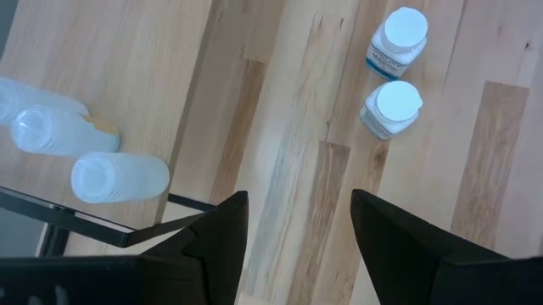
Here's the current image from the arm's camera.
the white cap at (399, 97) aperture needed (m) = 0.040
